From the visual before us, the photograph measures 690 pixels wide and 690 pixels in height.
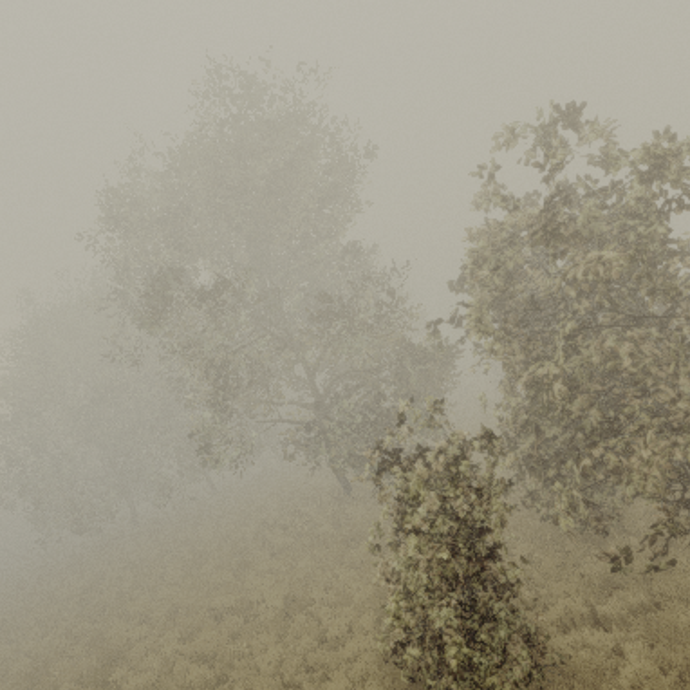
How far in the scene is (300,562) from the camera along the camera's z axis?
56.2 feet

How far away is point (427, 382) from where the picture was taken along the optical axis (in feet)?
68.2

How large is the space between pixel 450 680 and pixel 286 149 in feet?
55.9

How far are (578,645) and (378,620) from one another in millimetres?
4359

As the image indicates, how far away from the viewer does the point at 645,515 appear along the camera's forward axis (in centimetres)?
1245

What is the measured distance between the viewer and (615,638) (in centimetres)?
898

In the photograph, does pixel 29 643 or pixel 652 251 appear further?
pixel 29 643

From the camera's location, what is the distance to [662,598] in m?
9.53

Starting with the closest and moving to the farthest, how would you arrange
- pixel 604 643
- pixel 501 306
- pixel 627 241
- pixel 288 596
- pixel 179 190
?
1. pixel 604 643
2. pixel 627 241
3. pixel 501 306
4. pixel 288 596
5. pixel 179 190

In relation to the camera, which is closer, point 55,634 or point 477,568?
point 477,568

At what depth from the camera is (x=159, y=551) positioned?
26.1m

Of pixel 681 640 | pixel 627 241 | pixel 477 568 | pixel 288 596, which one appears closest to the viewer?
pixel 477 568

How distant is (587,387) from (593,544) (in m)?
4.24

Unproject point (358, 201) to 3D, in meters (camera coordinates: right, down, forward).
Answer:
(0.36, -5.85, 23.44)

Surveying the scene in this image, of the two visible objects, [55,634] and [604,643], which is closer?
[604,643]

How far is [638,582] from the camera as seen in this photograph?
10.3 meters

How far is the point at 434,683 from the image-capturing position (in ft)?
26.4

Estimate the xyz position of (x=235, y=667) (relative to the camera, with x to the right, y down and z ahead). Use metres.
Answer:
(-2.35, 6.62, 12.05)

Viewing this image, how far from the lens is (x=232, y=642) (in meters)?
13.3

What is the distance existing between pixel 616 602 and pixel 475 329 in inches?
184

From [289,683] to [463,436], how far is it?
594 centimetres

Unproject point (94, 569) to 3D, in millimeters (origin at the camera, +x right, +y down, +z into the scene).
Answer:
(-12951, 11483, 28517)

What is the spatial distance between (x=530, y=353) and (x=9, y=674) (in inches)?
685
